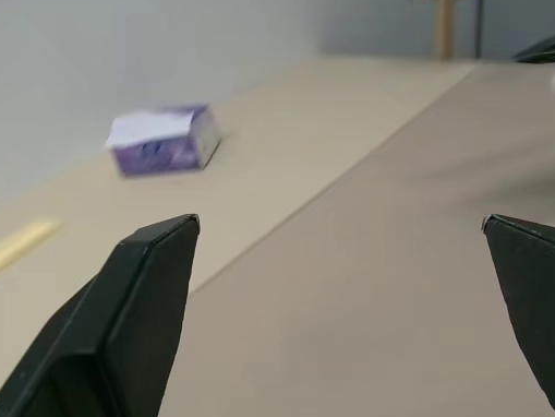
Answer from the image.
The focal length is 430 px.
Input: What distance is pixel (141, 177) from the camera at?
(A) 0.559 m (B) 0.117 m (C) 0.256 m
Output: (A)
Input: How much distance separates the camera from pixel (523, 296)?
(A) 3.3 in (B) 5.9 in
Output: (A)
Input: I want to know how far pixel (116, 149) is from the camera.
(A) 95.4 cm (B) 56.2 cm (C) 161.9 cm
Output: (B)
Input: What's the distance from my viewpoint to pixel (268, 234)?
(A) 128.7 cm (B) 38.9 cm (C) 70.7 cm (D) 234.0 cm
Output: (B)
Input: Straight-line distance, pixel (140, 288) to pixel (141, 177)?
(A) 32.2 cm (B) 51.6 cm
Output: (B)
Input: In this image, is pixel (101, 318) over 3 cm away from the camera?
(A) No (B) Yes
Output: (B)
